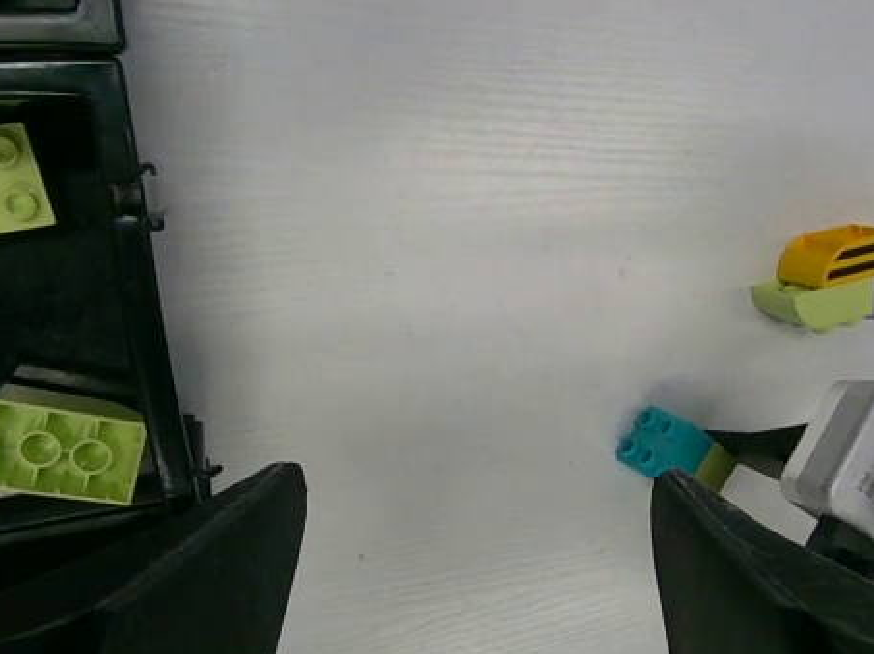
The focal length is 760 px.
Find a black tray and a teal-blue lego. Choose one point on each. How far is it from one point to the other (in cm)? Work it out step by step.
Black tray: pixel (54, 305), depth: about 25.8 cm
Teal-blue lego: pixel (664, 442), depth: about 34.7 cm
Offset in the image plane: about 23.5 cm
Depth offset = 34.7 - 25.8 = 8.9 cm
Total distance = sqrt(offset in the image plane^2 + depth offset^2) = sqrt(23.5^2 + 8.9^2) = 25.1 cm
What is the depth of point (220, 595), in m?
0.11
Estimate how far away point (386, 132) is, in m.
0.28
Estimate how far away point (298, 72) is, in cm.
26.9
